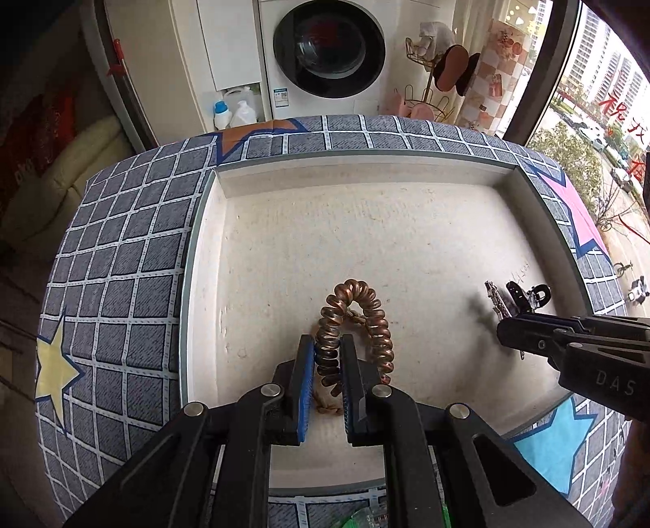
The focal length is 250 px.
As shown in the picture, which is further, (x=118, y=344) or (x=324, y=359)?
(x=118, y=344)

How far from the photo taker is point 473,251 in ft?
0.570

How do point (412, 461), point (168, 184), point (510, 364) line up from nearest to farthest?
point (412, 461)
point (510, 364)
point (168, 184)

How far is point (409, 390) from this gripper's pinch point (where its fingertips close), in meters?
0.058

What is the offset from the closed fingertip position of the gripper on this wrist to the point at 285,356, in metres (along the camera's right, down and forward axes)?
(-0.024, 0.012, 0.011)

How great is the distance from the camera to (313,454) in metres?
0.116

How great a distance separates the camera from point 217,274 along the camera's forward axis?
16.5cm

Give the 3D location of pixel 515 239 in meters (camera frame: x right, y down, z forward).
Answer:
(0.173, -0.036, 0.181)

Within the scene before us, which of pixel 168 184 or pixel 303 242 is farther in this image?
pixel 168 184

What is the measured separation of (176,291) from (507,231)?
283 mm

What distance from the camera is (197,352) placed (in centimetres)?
12.3

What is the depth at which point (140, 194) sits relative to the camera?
212 millimetres

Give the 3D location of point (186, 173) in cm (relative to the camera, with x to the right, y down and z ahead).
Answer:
(-15.1, -11.2, 22.1)

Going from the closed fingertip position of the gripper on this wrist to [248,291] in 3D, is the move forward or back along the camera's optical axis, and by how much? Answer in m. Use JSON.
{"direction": "forward", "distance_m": 0.029}

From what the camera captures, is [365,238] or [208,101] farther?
[208,101]

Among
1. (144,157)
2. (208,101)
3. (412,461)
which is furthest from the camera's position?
(208,101)

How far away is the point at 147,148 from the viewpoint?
2.579ft

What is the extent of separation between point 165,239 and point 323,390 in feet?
0.579

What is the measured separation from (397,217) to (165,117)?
3.346ft

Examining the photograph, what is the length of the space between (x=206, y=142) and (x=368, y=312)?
0.266 m

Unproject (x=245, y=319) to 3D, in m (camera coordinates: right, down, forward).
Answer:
(-0.052, 0.027, 0.151)

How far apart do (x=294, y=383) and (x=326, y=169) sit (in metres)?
0.163

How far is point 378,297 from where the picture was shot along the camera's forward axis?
6.18 inches

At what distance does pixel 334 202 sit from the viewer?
0.193 m

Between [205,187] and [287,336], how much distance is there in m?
0.120

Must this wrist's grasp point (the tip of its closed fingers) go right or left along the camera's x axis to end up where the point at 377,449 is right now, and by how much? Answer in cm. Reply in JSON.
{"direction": "right", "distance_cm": 2.9}

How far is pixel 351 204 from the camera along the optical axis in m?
0.192
